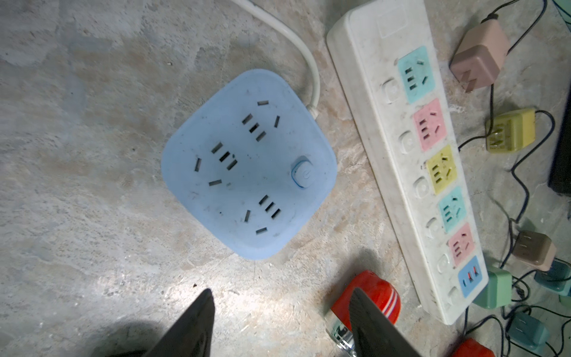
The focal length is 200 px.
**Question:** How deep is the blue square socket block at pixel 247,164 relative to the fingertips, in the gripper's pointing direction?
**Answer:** That'd be 0.054 metres.

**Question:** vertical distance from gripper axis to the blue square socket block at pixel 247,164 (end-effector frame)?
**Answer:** Nudge it 0.041 metres up.

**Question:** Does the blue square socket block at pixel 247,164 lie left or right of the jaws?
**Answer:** Hmm, left.

